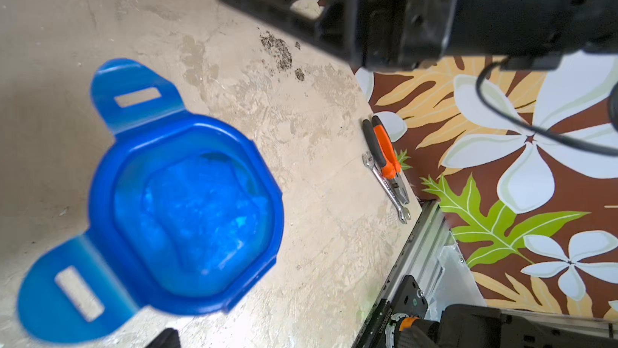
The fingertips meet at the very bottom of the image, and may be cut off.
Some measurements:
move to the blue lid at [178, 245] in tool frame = 4.8 cm to the left, 2.4 cm up, 2.4 cm forward.
